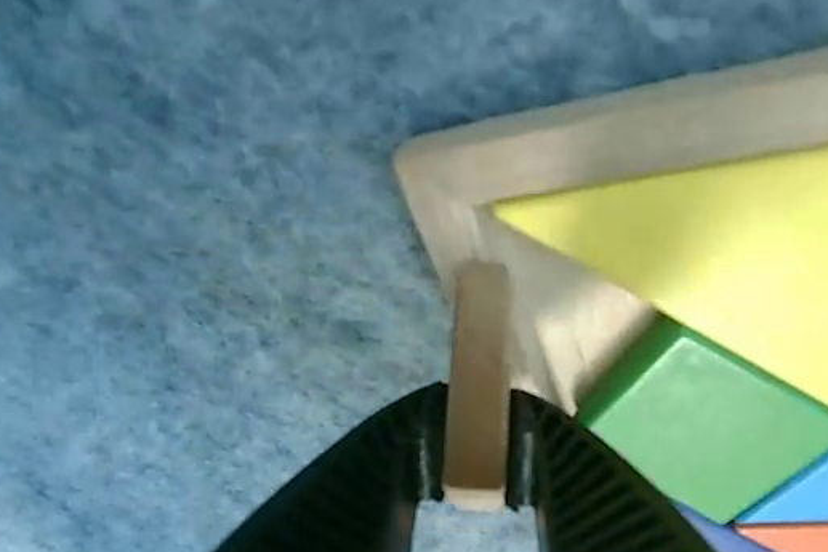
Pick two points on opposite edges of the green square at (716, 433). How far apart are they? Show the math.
True size ≈ 3.7 cm
Edge pixels: (608, 373), (791, 475)
Apparent size = sqrt((791 - 608)^2 + (475 - 373)^2) = 210 px
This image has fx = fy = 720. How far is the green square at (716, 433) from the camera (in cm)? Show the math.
Distance from the camera = focal length * true size / apparent size = 720 * 3.7 / 210 = 12.7 cm
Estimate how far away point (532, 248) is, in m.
0.116
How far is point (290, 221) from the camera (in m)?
0.126
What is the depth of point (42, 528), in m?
0.204
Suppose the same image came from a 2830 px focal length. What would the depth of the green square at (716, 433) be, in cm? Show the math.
Distance from the camera = focal length * true size / apparent size = 2830 * 3.7 / 210 = 49.9 cm
